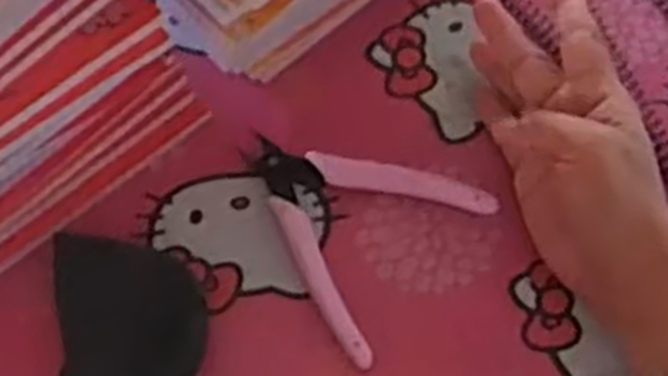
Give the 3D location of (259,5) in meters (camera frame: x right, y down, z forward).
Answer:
(-0.033, -0.080, 0.490)

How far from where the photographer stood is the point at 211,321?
1.638 ft

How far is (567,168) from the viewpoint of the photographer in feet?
1.513

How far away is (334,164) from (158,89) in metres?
0.094

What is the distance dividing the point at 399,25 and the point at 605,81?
12.7 cm

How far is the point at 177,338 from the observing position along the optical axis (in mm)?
474

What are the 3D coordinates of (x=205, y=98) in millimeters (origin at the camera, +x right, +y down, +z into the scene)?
(-63, -44, 549)

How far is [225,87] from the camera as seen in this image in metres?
0.552

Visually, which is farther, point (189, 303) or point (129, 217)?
point (129, 217)

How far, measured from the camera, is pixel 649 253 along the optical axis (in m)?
0.453

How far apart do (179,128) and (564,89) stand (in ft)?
0.613

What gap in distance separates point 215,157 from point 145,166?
0.035 metres

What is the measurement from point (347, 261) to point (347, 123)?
7.3cm

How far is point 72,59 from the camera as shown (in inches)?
18.54

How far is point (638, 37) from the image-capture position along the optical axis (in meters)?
0.573

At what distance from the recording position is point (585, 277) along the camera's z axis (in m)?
0.474

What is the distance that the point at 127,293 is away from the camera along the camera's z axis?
47.5 cm

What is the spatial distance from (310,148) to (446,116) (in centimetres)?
7.1

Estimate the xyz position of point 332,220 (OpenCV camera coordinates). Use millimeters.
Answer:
(-1, 15, 524)
